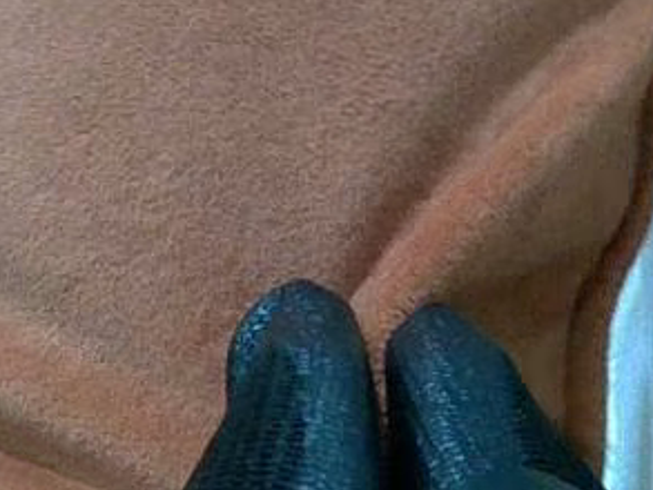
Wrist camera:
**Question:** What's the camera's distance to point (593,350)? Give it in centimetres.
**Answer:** 12.0 cm

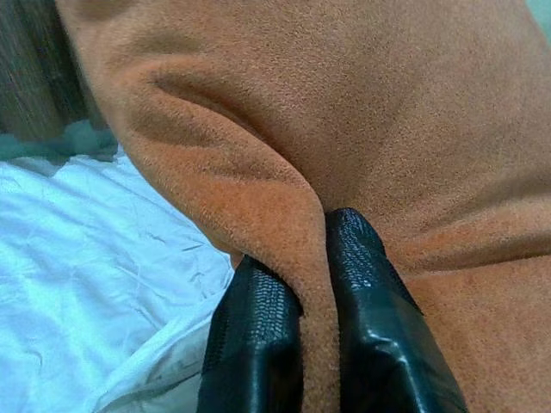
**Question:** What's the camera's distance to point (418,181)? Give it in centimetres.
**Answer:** 10.0 cm

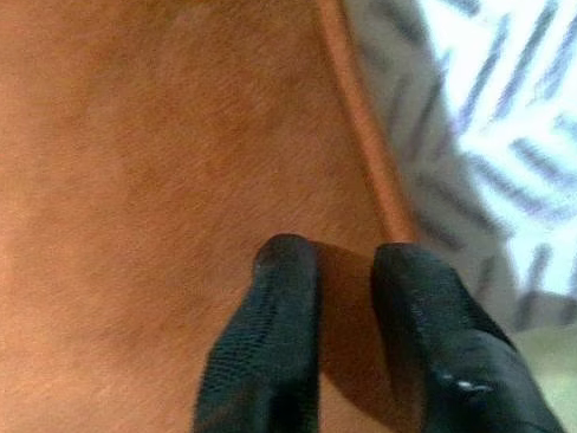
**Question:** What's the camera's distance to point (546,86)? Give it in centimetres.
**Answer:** 9.9 cm

